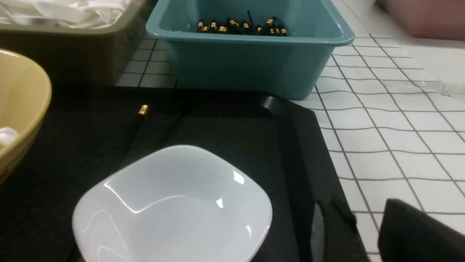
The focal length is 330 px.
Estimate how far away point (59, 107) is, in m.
0.401
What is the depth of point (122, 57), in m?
0.466
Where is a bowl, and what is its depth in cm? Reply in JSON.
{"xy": [180, 209], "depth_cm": 28.1}
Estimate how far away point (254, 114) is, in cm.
41.0
